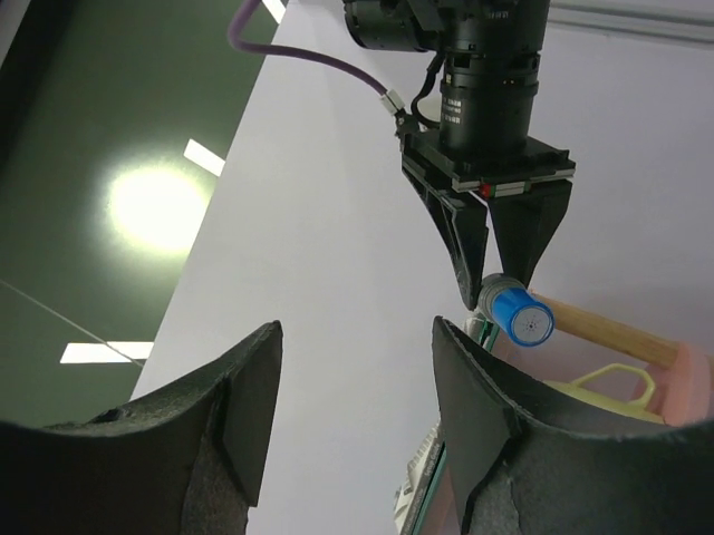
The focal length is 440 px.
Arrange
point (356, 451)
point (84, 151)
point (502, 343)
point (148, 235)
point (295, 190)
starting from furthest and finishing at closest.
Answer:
1. point (84, 151)
2. point (148, 235)
3. point (295, 190)
4. point (356, 451)
5. point (502, 343)

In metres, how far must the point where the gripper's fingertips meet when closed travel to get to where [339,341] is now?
0.54

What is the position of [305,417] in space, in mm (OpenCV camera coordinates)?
(-91, 231, 679)

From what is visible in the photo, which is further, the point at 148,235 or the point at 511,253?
the point at 148,235

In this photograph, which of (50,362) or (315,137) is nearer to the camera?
(315,137)

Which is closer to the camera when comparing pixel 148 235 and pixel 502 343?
pixel 502 343

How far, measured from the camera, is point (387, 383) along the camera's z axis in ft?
2.12

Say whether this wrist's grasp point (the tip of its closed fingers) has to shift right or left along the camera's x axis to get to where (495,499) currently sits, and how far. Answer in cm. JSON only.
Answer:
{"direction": "right", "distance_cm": 2.5}

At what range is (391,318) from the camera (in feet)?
2.16

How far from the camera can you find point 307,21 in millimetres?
775

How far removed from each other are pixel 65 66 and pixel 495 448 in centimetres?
156.5

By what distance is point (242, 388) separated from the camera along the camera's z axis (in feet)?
0.29

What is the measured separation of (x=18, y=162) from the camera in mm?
1219

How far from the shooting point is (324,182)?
0.73 meters

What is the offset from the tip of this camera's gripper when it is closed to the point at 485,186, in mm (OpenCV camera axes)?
(74, -67, 109)

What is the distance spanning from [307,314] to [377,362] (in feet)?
0.45

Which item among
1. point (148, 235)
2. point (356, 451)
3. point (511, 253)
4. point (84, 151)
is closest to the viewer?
point (511, 253)

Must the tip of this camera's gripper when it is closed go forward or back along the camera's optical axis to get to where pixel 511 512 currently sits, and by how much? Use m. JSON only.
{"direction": "back", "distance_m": 0.078}

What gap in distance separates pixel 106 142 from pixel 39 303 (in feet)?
1.47

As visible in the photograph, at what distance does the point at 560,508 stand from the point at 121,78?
1401 mm

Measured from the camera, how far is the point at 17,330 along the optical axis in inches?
43.42

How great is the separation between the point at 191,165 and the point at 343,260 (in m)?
0.57

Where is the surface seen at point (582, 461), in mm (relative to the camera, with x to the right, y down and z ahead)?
(25, 22, 49)

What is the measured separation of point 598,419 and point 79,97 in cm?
147.5

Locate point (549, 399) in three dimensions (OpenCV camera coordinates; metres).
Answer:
(0.033, 0.023, 0.077)

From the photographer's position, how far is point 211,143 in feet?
3.42

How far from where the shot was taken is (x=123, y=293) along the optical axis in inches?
41.14
